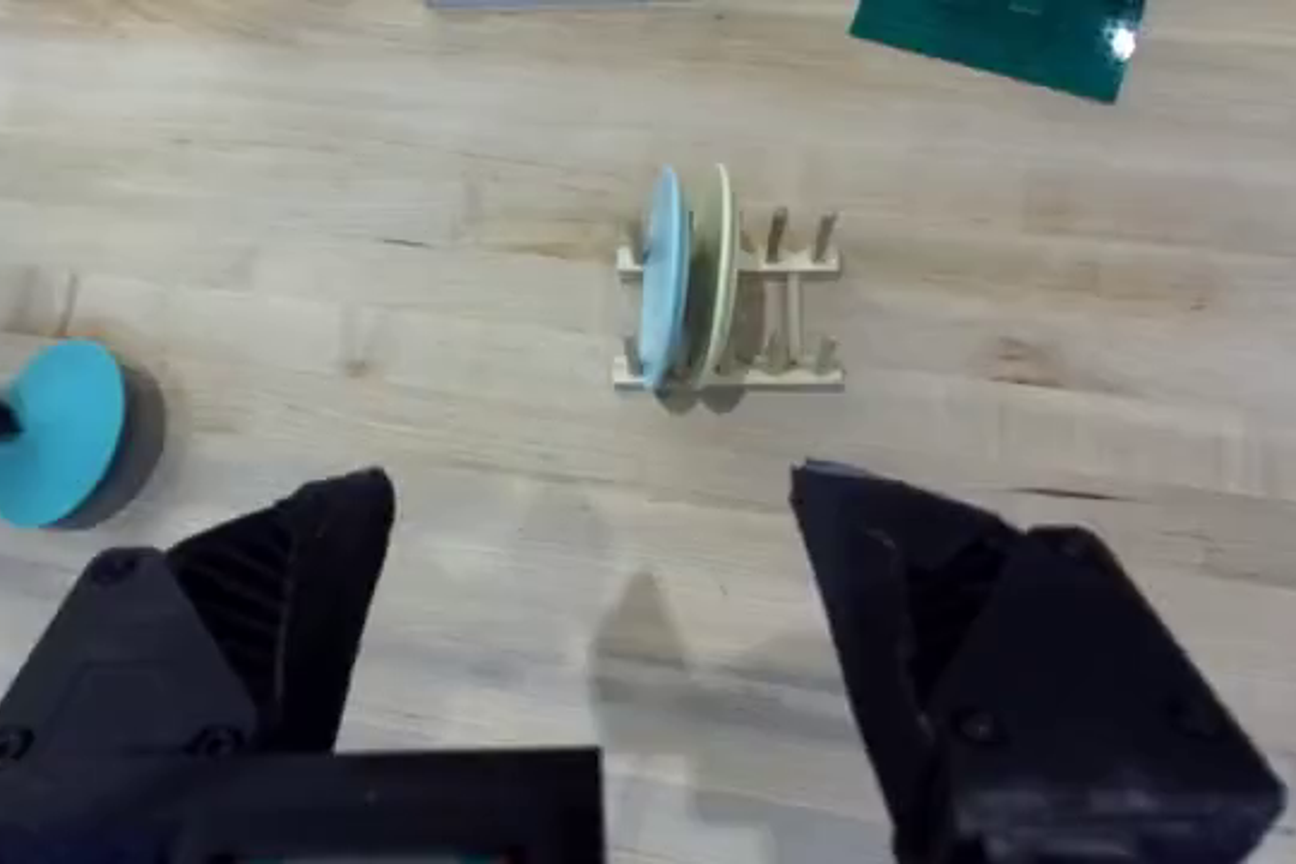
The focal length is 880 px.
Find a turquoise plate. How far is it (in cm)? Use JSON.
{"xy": [56, 433], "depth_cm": 52.6}
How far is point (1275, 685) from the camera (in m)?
0.43
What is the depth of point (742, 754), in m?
0.45
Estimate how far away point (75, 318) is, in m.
0.56
